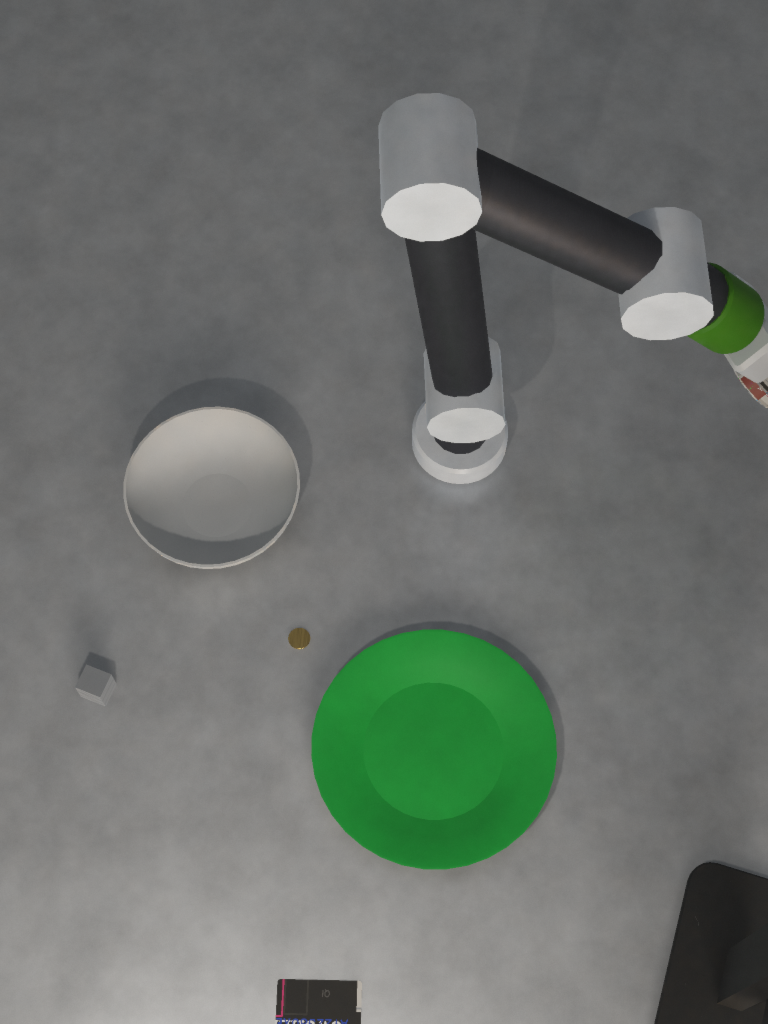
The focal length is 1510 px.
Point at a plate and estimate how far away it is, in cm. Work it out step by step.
Pixel: (434, 749)
Opposite edges: (311, 749), (556, 749)
Apparent size = 556 − 311 = 245 px
Real size ≈ 26.1 cm
Depth = focal length × real size ÷ apparent size = 1510 × 26.1 ÷ 245 = 160.9 cm
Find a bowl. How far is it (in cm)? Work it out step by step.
Pixel: (211, 487)
Opposite edges: (123, 488), (299, 488)
Apparent size = 299 − 123 = 176 px
Real size ≈ 19.8 cm
Depth = focal length × real size ÷ apparent size = 1510 × 19.8 ÷ 176 = 169.9 cm
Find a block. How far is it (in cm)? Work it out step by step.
Pixel: (95, 685)
Opposite edges: (80, 677), (111, 693)
Apparent size = √((111 − 80)² + (693 − 677)²) = 35 px
Real size ≈ 3.7 cm
Depth = focal length × real size ÷ apparent size = 1510 × 3.7 ÷ 35 = 159.6 cm
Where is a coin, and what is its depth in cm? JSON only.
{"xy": [299, 638], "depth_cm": 168.4}
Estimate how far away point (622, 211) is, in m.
1.914
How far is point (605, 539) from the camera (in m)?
1.732
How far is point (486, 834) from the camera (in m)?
1.582
